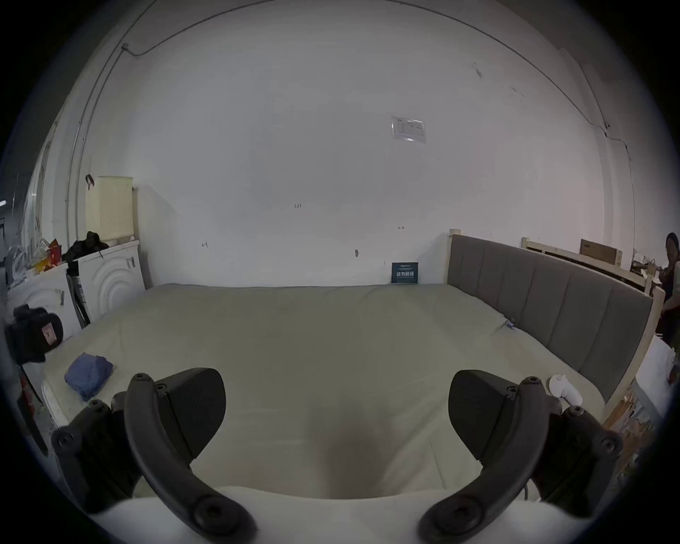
In this picture, how far from the camera is the spot at pixel x=367, y=332? A rough figure will do. Spell it out.
=> sixty-six centimetres
Tell me the distance from the viewpoint to the spot at pixel x=176, y=214. A rough figure will do. Spell it out.
=> one hundred two centimetres
From the viewpoint of this shot, is the spot at pixel x=356, y=213 under 200 centimetres away? (yes/no)
=> yes
